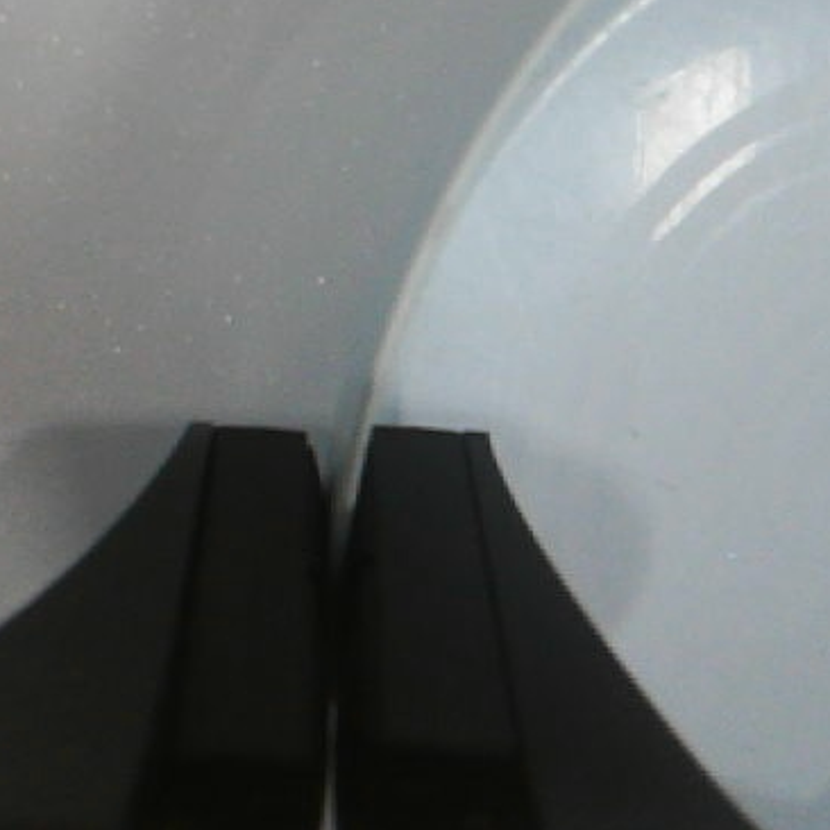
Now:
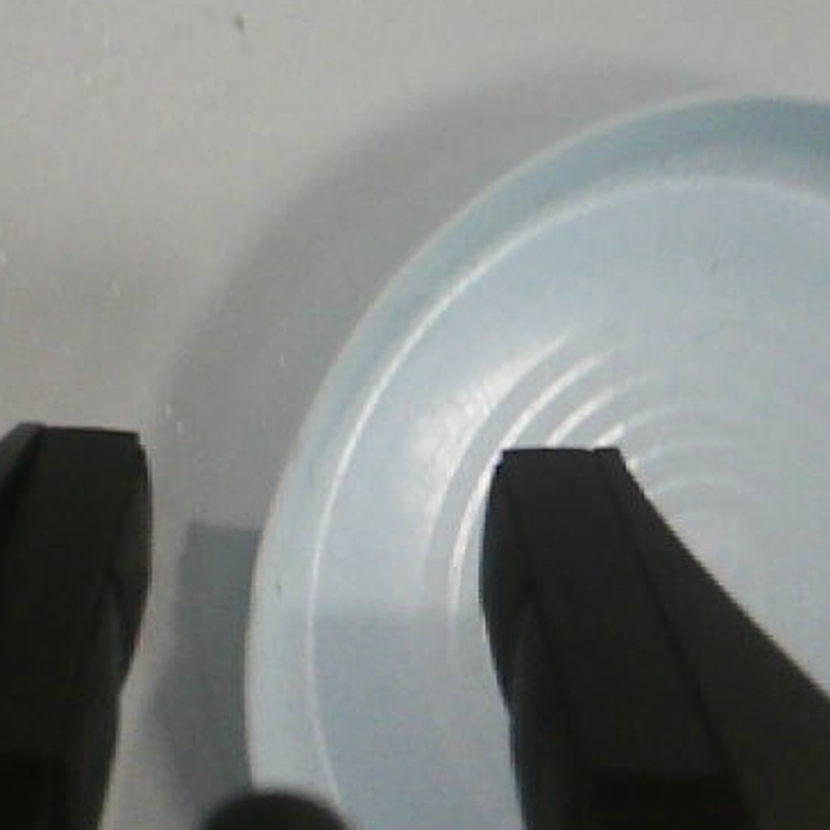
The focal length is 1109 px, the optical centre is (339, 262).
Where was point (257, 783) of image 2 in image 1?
hidden
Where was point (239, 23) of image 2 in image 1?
out of view
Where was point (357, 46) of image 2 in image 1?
out of view
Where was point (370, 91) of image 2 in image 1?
out of view
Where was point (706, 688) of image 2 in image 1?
on the gripper
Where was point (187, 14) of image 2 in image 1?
out of view
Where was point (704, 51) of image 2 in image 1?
out of view
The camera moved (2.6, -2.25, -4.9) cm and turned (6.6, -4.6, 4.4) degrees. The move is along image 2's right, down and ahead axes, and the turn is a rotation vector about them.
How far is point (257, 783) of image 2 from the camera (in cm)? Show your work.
Same point in image 1: hidden, so can't triangulate
Depth ≈ 18.5 cm
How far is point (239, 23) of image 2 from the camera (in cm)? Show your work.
Same point in image 1: out of view, so can't triangulate
Depth ≈ 18.5 cm
